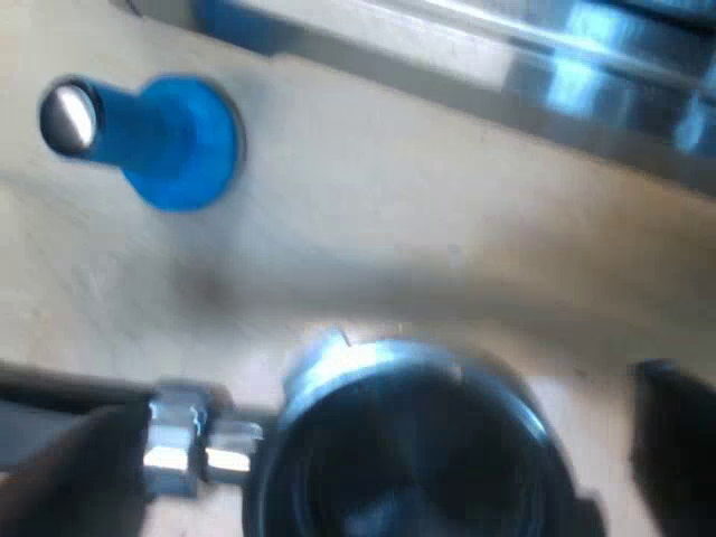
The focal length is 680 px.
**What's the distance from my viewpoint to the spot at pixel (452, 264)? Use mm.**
Estimated at 249 millimeters.

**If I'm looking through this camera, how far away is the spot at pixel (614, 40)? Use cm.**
It's about 17.6 centimeters away.

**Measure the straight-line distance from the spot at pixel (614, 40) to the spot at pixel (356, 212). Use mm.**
I get 111 millimeters.

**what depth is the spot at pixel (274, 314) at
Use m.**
0.270 meters or so.

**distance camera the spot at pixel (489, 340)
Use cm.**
24.8 centimeters, roughly.

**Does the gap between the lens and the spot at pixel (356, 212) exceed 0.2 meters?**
yes

